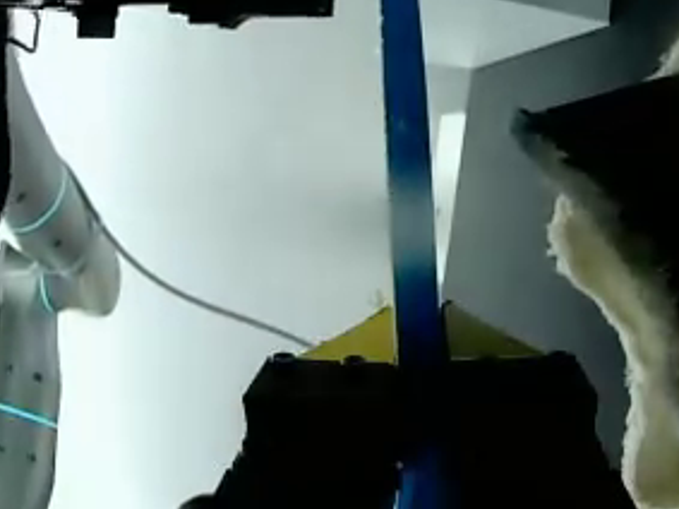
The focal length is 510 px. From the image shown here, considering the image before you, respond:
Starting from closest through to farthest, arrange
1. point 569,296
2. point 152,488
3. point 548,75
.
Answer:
point 569,296 → point 548,75 → point 152,488

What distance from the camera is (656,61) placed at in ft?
0.774

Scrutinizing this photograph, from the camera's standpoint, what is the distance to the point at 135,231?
1631mm

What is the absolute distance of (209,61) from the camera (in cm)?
147.4

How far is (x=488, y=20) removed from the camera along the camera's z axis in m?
0.341

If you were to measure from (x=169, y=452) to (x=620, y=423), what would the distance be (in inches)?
75.61

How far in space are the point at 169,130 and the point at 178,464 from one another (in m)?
1.278

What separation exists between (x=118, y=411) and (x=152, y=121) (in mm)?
1111

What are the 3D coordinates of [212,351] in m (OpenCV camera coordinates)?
(-0.444, 0.351, 1.720)

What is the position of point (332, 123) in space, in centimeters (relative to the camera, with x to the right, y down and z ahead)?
(-2.6, -39.8, 152.2)

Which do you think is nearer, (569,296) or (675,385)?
(675,385)

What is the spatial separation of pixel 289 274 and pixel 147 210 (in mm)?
515

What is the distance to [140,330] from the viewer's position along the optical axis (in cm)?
170.9

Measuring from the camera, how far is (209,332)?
1703 mm

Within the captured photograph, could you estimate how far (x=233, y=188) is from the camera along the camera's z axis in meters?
1.582

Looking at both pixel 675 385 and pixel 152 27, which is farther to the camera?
pixel 152 27

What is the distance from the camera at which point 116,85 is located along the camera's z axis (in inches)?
59.24

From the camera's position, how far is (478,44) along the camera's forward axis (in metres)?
0.449

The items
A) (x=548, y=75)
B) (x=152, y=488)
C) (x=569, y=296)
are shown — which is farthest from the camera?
(x=152, y=488)

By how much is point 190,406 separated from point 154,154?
2.963 ft

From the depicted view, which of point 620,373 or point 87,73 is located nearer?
point 620,373

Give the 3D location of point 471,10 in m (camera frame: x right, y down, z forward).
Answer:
(0.093, -0.173, 0.324)

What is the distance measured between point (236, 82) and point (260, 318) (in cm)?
76.3
